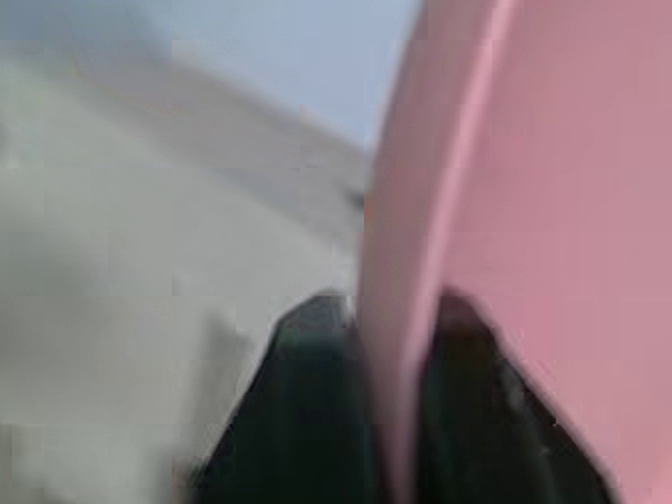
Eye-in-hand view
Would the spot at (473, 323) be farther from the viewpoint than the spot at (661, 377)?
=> no
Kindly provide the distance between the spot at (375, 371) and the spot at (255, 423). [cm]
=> roughly 1.2 centimetres
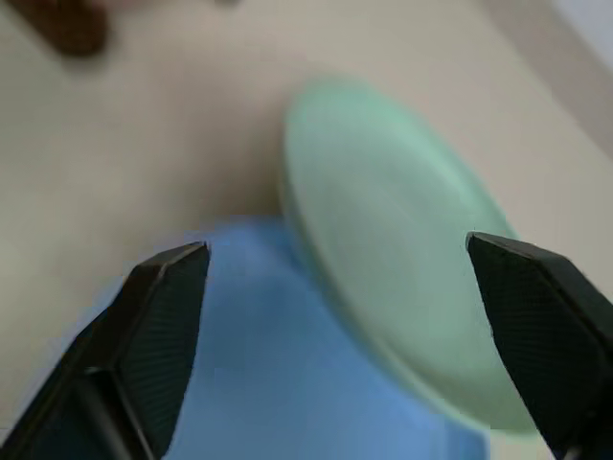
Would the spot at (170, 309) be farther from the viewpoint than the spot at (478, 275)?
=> no
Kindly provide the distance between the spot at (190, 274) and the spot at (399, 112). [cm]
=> roughly 20.9 centimetres
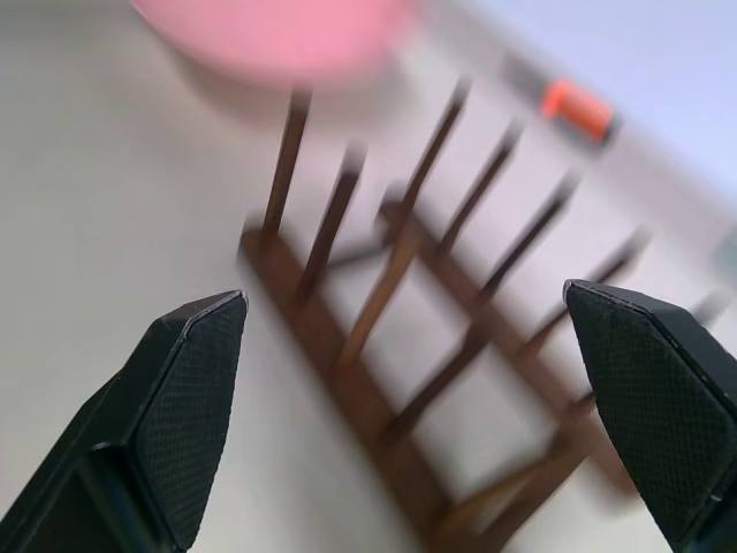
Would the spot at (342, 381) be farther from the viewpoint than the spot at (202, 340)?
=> yes
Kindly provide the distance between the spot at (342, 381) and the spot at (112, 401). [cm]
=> roughly 14.4 centimetres
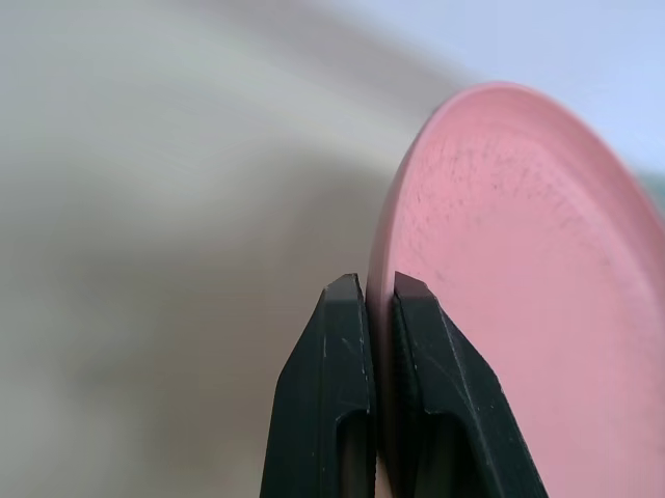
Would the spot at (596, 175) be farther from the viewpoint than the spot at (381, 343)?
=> yes
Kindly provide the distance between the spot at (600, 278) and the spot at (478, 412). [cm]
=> roughly 16.6 centimetres
